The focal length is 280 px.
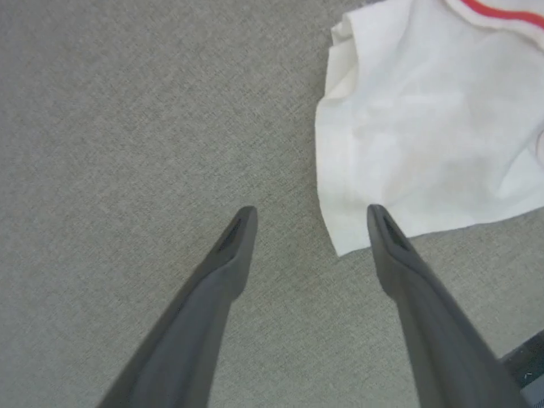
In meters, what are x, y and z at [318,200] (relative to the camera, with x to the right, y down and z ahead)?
(0.024, -0.002, 0.146)

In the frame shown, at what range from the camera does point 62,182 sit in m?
0.180

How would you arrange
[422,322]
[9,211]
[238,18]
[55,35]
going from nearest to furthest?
[422,322] < [238,18] < [55,35] < [9,211]

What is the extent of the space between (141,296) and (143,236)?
1.63 inches

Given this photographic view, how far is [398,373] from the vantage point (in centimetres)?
17.1

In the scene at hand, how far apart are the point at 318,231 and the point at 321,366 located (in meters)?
0.093

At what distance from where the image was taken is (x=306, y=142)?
14.1cm

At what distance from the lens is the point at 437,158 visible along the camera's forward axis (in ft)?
0.413

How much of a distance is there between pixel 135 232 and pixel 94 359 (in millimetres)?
108

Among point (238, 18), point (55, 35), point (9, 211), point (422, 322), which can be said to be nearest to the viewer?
point (422, 322)

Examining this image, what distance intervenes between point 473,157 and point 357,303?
100mm

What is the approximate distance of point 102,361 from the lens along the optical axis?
0.207 meters

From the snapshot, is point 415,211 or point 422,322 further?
point 415,211

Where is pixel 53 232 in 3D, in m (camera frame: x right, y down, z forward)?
(-0.141, 0.018, 0.191)

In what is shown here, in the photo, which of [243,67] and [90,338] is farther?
[90,338]

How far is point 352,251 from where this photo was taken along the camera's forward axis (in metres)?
0.151

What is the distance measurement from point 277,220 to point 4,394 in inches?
11.59

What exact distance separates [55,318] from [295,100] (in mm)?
222

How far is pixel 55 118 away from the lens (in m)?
0.172

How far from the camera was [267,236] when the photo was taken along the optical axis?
0.158 metres

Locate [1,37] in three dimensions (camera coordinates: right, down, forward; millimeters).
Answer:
(-167, -102, 173)

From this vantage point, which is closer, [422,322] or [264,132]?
[422,322]

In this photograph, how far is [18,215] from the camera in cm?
19.5
